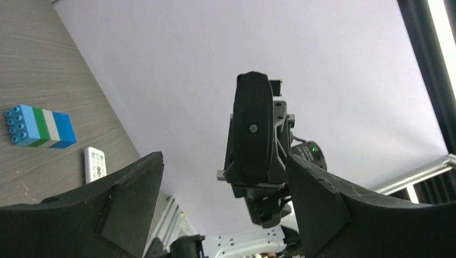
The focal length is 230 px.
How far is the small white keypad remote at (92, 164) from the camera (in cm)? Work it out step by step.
Actual size ≈ 4.5 cm
Opposite edges: (84, 165), (105, 164)
Size in the image = √((105 - 84)² + (165 - 164)²) = 21 px
Depth = focal length · actual size / size in the image = 230 · 4.5 / 21 = 49.3 cm
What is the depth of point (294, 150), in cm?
32.6
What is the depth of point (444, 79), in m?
2.09
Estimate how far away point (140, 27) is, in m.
0.71
